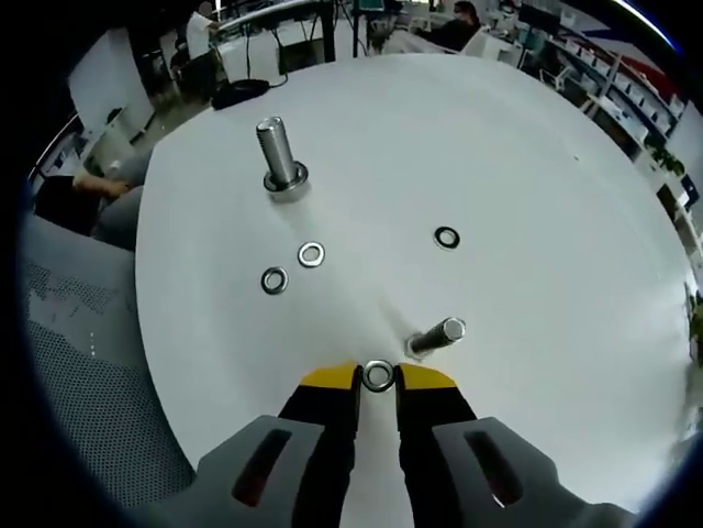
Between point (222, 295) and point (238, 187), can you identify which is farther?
point (238, 187)

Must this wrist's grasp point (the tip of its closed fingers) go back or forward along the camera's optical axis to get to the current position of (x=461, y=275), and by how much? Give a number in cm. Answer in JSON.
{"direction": "forward", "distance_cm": 2.1}

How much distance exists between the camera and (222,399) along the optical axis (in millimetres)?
106

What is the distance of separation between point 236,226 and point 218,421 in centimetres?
14.7

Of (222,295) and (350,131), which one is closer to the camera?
(222,295)

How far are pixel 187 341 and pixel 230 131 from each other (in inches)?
10.52

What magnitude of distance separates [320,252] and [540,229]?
0.629 ft

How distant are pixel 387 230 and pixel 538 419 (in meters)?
0.179

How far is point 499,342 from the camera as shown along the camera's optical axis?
0.128m

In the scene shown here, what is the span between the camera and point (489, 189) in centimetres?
18.6

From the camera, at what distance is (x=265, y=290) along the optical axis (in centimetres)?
14.0

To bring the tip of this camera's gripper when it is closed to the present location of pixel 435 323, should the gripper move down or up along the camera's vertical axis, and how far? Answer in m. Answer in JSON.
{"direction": "up", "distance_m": 0.018}

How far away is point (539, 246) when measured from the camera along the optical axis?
0.529ft

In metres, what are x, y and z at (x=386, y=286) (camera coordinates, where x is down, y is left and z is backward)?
(0.015, -0.010, -0.144)

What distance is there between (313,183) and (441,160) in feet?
0.397

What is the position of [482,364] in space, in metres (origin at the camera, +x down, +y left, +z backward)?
(0.063, -0.069, -0.122)

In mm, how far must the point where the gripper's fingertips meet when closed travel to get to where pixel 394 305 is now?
32

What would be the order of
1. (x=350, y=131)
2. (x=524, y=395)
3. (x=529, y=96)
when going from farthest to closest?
1. (x=529, y=96)
2. (x=350, y=131)
3. (x=524, y=395)

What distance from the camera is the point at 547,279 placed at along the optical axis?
148 mm

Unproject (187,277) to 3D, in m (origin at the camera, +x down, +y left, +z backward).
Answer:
(0.012, 0.146, -0.142)

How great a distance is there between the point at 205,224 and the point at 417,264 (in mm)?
179

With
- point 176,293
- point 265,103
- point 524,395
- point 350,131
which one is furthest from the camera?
point 265,103

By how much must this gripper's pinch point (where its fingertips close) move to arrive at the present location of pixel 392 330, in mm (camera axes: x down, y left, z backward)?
(-16, -2, -4)

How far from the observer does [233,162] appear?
20.1cm

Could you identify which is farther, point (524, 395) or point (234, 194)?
point (234, 194)

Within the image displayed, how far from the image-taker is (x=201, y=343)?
121 mm

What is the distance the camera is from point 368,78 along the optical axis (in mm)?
306
